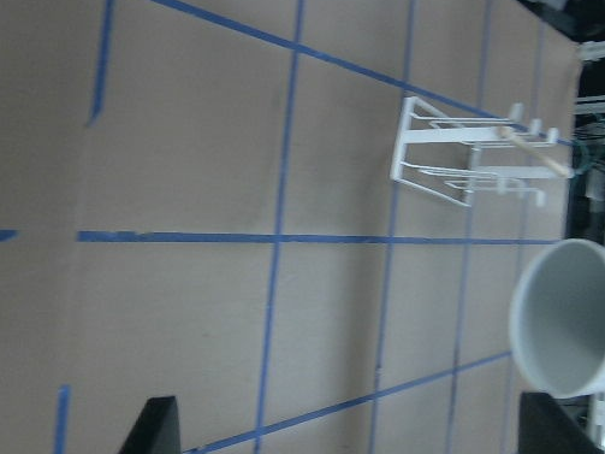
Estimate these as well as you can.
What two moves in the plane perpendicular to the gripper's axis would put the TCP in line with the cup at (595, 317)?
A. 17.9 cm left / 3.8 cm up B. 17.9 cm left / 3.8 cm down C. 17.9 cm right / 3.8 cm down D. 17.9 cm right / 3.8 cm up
C. 17.9 cm right / 3.8 cm down

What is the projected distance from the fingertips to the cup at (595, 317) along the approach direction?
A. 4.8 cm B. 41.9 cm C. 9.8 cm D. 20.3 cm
D. 20.3 cm

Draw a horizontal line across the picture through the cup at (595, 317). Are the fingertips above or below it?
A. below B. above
A. below

